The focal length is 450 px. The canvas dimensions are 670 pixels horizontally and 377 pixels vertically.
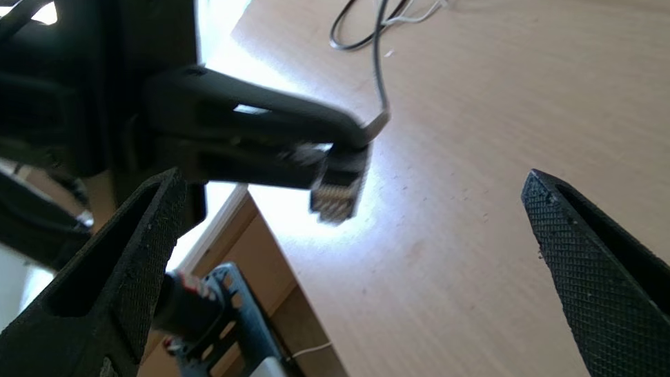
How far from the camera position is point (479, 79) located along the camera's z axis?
465 mm

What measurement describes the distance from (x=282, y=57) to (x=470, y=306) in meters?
0.659

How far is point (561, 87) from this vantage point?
0.389 meters

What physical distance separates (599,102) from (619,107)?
0.016 meters

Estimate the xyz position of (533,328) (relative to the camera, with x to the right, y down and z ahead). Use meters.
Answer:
(0.142, 0.100, 0.319)

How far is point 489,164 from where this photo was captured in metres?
0.410

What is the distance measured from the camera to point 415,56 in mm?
563

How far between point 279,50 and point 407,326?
669mm

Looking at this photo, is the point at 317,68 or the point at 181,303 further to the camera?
the point at 317,68

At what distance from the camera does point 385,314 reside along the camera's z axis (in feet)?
1.387

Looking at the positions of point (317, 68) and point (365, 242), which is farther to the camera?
point (317, 68)

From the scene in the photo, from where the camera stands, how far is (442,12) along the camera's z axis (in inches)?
22.08

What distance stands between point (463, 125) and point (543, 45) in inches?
3.99

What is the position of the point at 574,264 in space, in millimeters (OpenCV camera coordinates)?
(53, 17, 98)

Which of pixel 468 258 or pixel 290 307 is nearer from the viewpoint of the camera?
pixel 468 258

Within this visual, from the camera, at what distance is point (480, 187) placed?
40.7 centimetres

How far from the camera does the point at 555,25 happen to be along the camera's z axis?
42.2 centimetres

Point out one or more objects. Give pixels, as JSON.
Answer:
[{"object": "ethernet cable", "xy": [337, 195]}]
